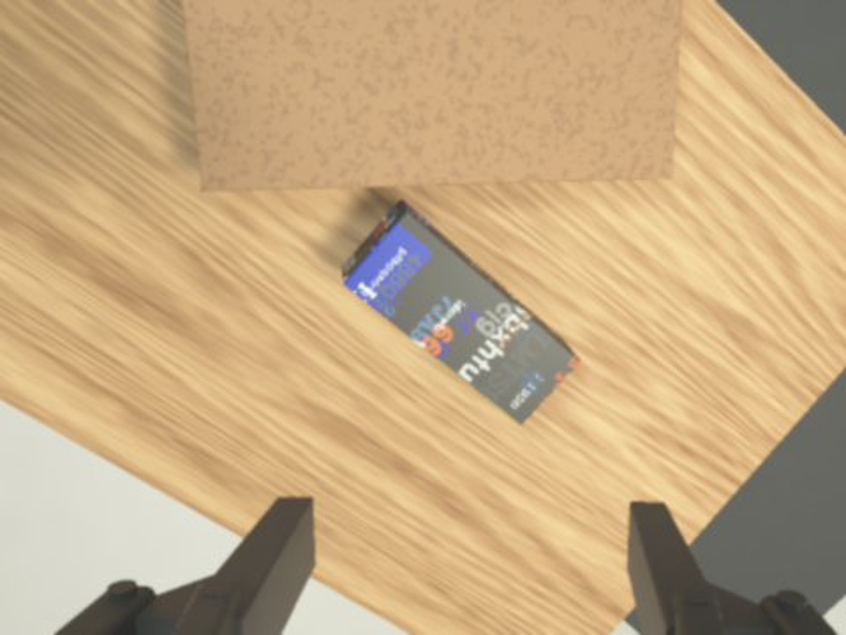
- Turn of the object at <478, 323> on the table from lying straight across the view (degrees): 41
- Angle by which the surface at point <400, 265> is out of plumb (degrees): 90
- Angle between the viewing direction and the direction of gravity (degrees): 17
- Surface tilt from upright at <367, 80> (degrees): 90
